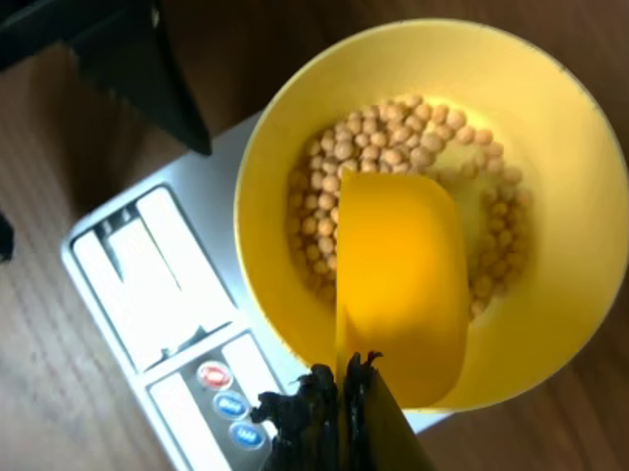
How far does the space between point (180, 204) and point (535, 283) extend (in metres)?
0.144

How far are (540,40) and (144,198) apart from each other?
0.194 metres

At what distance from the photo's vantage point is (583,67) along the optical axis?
0.753 ft

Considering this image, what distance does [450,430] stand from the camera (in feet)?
0.758

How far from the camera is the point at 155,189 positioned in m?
0.216

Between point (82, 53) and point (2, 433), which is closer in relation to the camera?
point (82, 53)

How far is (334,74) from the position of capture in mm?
163

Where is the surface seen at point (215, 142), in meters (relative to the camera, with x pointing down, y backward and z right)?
(-0.039, -0.213, -0.042)

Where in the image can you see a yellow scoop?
(401, 281)

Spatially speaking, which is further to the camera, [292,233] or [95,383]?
[95,383]

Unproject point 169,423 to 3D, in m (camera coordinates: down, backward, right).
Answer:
(0.082, -0.220, -0.063)

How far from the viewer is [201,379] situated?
0.713ft

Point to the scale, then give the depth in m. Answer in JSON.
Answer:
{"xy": [146, 281], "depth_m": 0.219}

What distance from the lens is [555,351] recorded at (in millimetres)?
153

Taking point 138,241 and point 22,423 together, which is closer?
point 138,241

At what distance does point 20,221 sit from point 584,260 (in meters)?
0.242

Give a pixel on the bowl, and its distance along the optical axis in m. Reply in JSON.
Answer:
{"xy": [563, 127], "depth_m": 0.156}

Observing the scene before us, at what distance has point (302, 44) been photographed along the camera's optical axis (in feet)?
0.771

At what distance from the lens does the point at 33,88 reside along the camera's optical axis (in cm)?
24.0

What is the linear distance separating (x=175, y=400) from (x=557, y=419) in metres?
0.174
